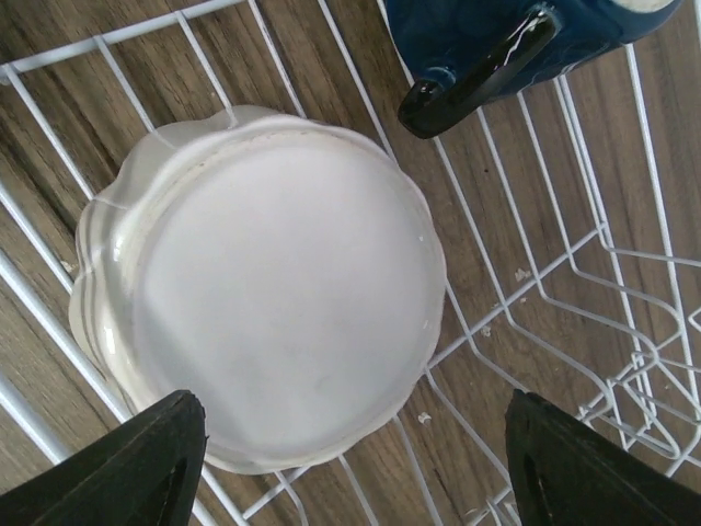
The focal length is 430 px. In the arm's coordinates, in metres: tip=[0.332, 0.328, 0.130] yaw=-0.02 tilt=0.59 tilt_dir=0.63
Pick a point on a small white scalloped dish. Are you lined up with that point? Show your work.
Small white scalloped dish: pixel (263, 285)
Where the gripper would land: (285, 358)
Offset right in the picture ~ -0.006 m
Offset up in the picture ~ 0.024 m
Picture right, in the arm's axes = (cos(yaw), sin(yaw)) = (cos(-0.02), sin(-0.02)) = (1.000, -0.020)
Picture up, in the arm's axes = (-sin(yaw), cos(yaw)) = (0.020, 1.000)
Move = offset right * picture right + offset up * picture up = -0.006 * (1.000, -0.020) + 0.024 * (0.020, 1.000) = (-0.006, 0.024) m
Goal = tip + move = (0.332, 0.328) + (-0.006, 0.024) = (0.326, 0.352) m
Distance to move = sqrt((-0.006)**2 + 0.024**2) = 0.025 m
Lined up (within 0.02 m)? 0.025 >= 0.02, so no
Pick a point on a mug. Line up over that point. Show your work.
Mug: pixel (493, 29)
Where the gripper would land: (285, 358)
Offset right in the picture ~ 0.082 m
Offset up in the picture ~ 0.116 m
Picture right, in the arm's axes = (cos(yaw), sin(yaw)) = (cos(-0.02), sin(-0.02)) = (1.000, -0.020)
Picture up, in the arm's axes = (-sin(yaw), cos(yaw)) = (0.020, 1.000)
Move = offset right * picture right + offset up * picture up = 0.082 * (1.000, -0.020) + 0.116 * (0.020, 1.000) = (0.084, 0.114) m
Goal = tip + move = (0.332, 0.328) + (0.084, 0.114) = (0.416, 0.442) m
Distance to move = sqrt(0.084**2 + 0.114**2) = 0.142 m
Lined up already (within 0.02 m)? 0.142 >= 0.02, so no
